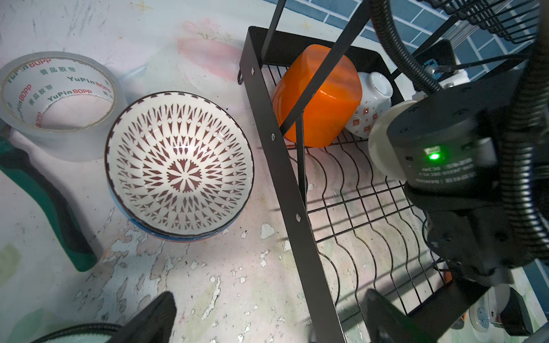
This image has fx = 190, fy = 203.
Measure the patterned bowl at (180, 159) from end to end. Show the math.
True size ~ 11.7 cm
Edges: (179, 92), (179, 241)
Size in pixels = 241 - 92 = 149 px
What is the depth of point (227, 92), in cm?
30.5
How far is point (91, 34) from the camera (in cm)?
25.7
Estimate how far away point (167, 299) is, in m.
0.09
